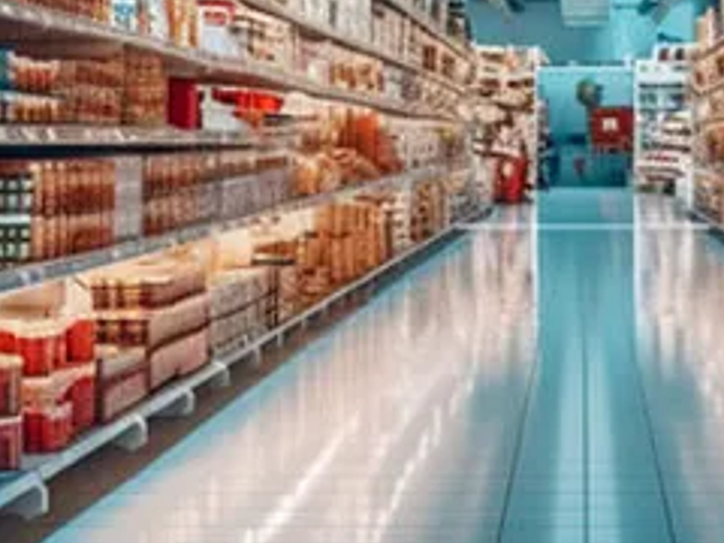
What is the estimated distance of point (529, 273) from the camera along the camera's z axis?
489 inches

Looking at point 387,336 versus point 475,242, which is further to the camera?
point 475,242

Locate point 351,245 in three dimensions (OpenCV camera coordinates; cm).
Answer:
(-6, -18, 1047)

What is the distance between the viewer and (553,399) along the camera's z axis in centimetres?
647

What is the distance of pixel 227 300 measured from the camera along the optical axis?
6929mm

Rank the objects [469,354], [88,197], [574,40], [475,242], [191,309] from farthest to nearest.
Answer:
[574,40] → [475,242] → [469,354] → [191,309] → [88,197]

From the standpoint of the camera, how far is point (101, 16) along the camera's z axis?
521cm

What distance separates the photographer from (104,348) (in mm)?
5278

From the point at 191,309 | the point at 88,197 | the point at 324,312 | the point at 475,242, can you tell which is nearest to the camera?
the point at 88,197

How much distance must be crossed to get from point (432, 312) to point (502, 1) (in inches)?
910

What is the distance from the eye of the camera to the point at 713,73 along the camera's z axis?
737 inches

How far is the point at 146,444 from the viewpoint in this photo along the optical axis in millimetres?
5711

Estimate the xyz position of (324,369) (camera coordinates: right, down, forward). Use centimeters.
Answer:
(-17, 46, 741)

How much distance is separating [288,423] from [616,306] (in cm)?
434

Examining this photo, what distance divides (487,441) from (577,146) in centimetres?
3106

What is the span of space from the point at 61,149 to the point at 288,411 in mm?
1373

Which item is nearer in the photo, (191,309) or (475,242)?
(191,309)

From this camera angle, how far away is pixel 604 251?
14527mm

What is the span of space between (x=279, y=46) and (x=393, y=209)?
14.9ft

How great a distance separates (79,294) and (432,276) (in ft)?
23.2

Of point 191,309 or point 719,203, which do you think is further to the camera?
point 719,203

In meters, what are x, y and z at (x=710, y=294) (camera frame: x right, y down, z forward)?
(2.44, 0.17, 10.58)

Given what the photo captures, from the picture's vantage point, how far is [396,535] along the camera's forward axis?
432cm
